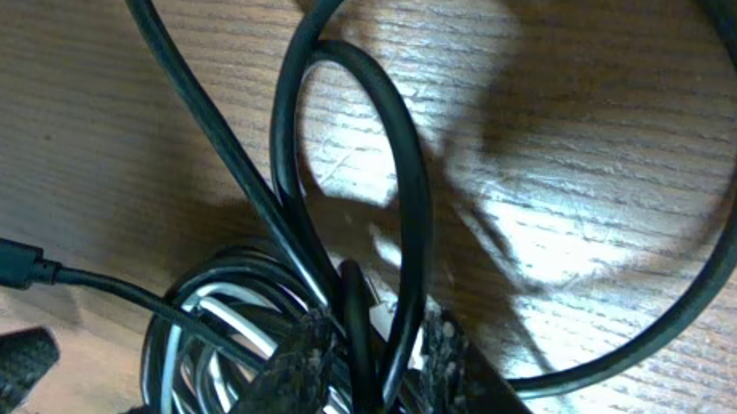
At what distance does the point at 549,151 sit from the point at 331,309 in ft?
0.19

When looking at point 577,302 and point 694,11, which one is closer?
point 694,11

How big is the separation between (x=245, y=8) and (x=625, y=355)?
122mm

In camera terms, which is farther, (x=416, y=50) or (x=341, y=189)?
(x=341, y=189)

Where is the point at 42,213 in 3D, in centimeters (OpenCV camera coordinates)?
(-11.5, 0.2, 18.2)

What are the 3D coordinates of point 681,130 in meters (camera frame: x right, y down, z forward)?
(0.062, -0.015, 0.101)

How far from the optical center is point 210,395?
6.02 inches

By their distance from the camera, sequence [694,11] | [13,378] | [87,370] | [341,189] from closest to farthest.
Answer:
[694,11], [341,189], [13,378], [87,370]

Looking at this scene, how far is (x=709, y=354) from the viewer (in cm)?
11.8

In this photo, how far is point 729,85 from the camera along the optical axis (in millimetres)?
95

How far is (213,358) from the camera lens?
148 millimetres

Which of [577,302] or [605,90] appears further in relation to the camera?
[577,302]

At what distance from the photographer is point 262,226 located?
0.487 feet

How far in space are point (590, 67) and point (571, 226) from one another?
35mm

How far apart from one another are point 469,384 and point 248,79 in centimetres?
9.3

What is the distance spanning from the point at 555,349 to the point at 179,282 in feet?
0.33

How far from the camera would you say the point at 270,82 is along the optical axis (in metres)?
0.13

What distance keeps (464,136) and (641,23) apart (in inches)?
1.62

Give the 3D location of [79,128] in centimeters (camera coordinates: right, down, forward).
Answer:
(-9.0, -2.4, 15.8)

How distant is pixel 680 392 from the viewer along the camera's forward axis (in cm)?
12.5

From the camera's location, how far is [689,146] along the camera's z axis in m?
0.10

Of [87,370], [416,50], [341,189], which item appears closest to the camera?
[416,50]

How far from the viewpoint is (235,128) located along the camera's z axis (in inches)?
5.42
